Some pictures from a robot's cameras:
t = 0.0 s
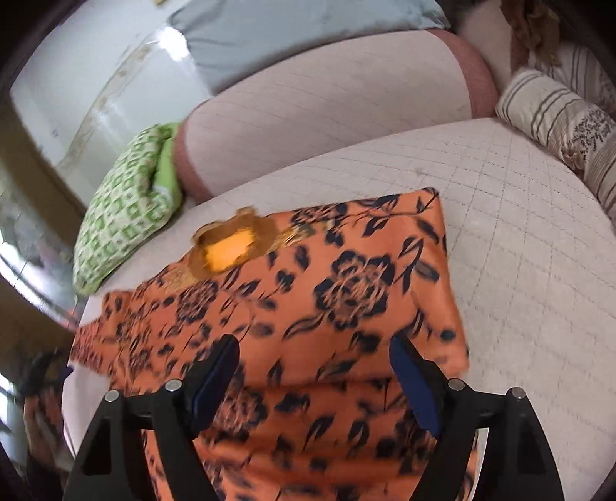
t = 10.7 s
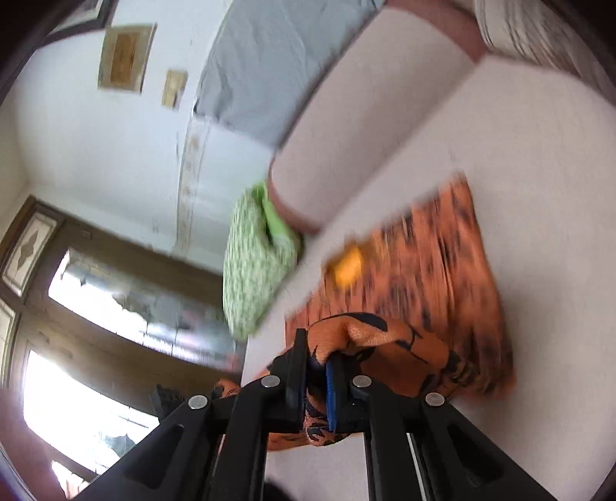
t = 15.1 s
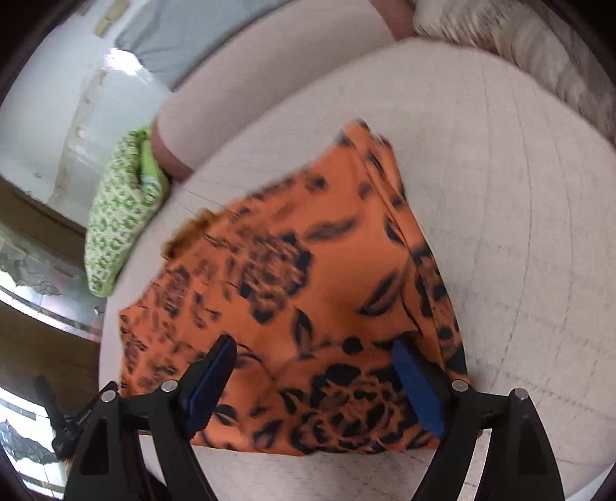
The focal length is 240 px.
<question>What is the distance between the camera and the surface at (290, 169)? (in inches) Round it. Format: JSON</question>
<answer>{"result_in": 10}</answer>
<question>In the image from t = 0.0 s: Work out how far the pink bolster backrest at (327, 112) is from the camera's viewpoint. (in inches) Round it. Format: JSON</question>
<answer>{"result_in": 14}</answer>
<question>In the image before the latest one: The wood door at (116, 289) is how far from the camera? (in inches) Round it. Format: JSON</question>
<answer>{"result_in": 37}</answer>
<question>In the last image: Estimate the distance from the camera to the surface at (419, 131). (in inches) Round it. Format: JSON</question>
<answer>{"result_in": 7}</answer>
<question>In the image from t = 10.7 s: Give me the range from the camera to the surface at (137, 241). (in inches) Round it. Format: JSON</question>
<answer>{"result_in": 42}</answer>
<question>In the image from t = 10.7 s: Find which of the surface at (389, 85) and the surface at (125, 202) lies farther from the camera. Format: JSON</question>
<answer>{"result": "surface at (125, 202)"}</answer>
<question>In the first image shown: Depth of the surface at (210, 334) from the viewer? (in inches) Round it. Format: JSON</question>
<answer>{"result_in": 9}</answer>
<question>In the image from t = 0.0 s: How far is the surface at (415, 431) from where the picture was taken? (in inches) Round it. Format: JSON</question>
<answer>{"result_in": 4}</answer>
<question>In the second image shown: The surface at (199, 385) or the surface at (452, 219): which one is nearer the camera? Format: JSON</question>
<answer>{"result": "surface at (452, 219)"}</answer>
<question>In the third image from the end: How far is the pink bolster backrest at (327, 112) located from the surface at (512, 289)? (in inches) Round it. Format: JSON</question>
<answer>{"result_in": 16}</answer>
